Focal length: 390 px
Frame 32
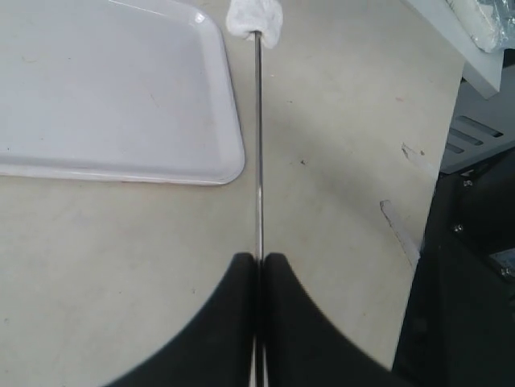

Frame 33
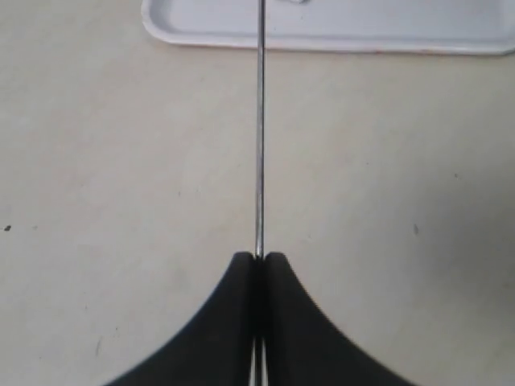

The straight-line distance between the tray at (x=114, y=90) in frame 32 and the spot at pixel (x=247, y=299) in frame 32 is 26.1 centimeters.
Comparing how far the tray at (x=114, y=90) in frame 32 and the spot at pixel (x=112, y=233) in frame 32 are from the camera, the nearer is the spot at pixel (x=112, y=233) in frame 32.
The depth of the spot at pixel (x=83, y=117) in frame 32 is 28.4 centimeters.
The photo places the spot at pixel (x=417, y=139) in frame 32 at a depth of 50.1 centimeters.
